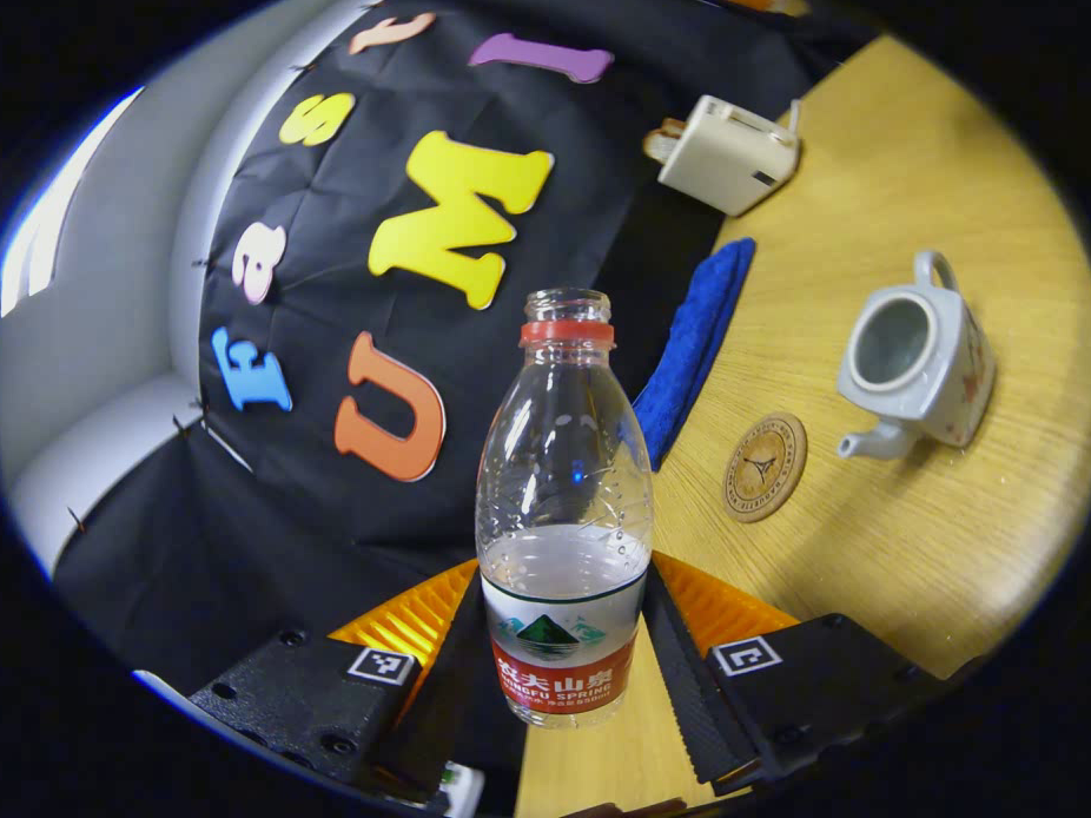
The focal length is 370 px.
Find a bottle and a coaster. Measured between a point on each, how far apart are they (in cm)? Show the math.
Bottle: pixel (564, 500), depth ~ 9.4 cm
Coaster: pixel (764, 467), depth ~ 25.1 cm
Gap in the image plane ~ 15.4 cm
Depth gap = 25.1 - 9.4 = 15.7 cm
Straight-line distance = sqrt(gap in the image plane**2 + depth gap**2) = sqrt(15.4**2 + 15.7**2) = 22.0 cm
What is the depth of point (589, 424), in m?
0.10
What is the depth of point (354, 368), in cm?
68.3
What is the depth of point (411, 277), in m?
0.62
